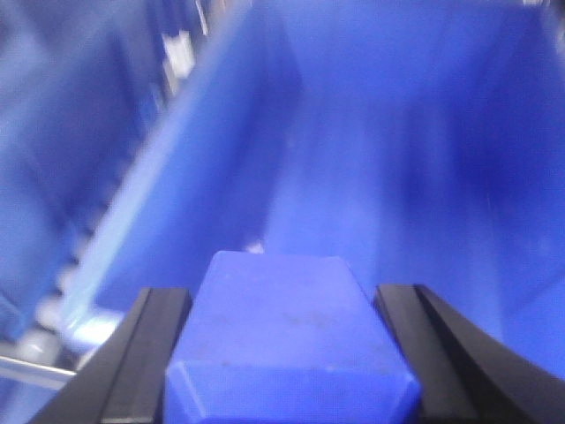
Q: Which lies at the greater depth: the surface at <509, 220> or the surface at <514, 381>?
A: The surface at <509, 220>
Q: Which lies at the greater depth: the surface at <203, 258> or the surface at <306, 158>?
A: The surface at <306, 158>
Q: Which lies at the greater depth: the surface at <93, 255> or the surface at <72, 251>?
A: The surface at <72, 251>
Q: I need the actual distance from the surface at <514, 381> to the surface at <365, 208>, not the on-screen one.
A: Approx. 43.7 centimeters
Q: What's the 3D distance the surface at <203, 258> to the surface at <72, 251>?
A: Approx. 13.7 centimeters
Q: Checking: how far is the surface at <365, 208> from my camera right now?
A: Approx. 50.2 centimeters
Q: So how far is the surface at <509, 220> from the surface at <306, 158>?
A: Approx. 23.4 centimeters
